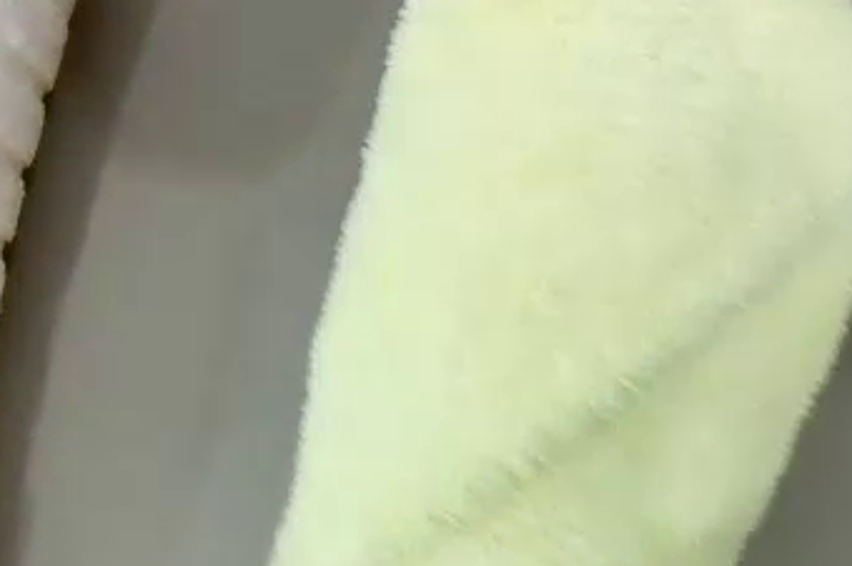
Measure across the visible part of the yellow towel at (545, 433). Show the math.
Real size ~ 6.1 cm
Edges: (310, 373), (773, 492)
Size in pixels = sqrt((773 - 310)**2 + (492 - 373)**2) = 478 px
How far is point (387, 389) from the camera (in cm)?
10.7
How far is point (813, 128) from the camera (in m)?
0.093
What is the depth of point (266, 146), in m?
0.188
